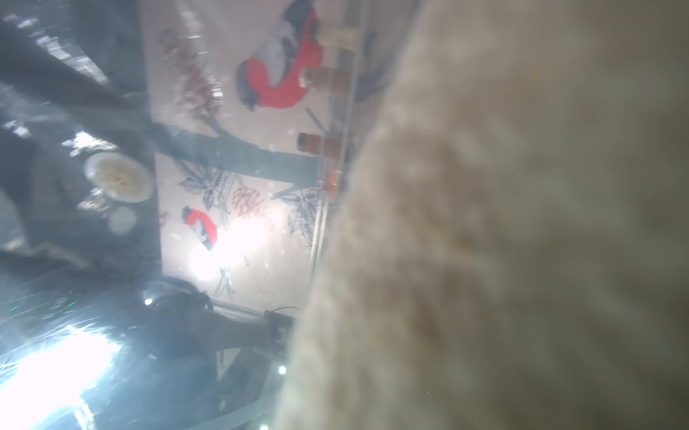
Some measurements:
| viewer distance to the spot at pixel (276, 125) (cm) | 67.5 |
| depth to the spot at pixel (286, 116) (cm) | 66.4 |
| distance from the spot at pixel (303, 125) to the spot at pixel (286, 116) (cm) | 5.0 |
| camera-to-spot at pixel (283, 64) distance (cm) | 62.4 |
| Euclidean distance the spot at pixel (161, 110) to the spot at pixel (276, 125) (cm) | 35.2 |
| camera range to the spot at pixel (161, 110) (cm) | 70.5 |
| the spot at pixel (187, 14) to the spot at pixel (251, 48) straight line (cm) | 18.0 |
